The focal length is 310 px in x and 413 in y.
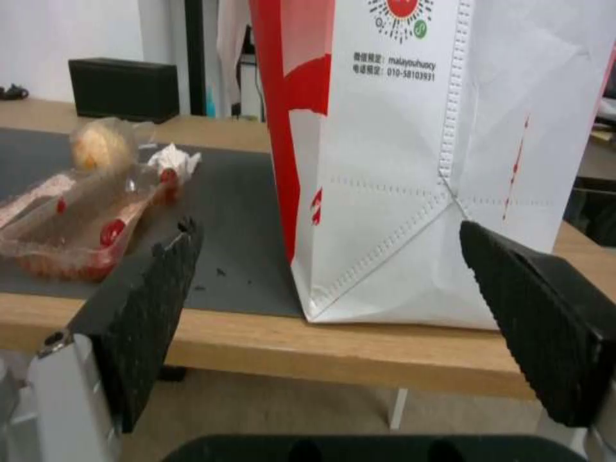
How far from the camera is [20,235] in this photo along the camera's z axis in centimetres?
29.8

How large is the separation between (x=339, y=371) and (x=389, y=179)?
0.127m

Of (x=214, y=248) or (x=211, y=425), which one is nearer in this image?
(x=214, y=248)

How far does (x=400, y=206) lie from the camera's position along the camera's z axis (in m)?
0.241

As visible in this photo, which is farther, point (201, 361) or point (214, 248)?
point (214, 248)

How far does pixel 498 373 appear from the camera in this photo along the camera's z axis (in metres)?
0.264

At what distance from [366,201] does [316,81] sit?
0.077 metres

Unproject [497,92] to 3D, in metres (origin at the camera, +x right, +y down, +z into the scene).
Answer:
(0.131, -0.072, 0.215)

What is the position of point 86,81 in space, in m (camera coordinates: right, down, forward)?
(-0.526, -0.265, 0.729)

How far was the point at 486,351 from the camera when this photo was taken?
0.282 metres

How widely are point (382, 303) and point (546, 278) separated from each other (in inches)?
7.44

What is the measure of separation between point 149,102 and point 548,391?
0.840 m

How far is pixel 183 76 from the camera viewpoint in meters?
1.014

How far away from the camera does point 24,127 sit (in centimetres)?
63.6

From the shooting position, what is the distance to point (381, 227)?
247 millimetres

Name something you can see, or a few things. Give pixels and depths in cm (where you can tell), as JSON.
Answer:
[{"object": "clear two-compartment tray", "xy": [77, 224]}, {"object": "crumpled tissue", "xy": [173, 158], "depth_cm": 47.0}, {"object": "red-and-white takeout bag", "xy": [410, 160], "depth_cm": 23.1}, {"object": "black tissue box", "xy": [123, 89], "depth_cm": 73.4}]

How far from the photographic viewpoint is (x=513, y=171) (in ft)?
0.775

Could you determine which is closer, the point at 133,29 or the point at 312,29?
the point at 312,29
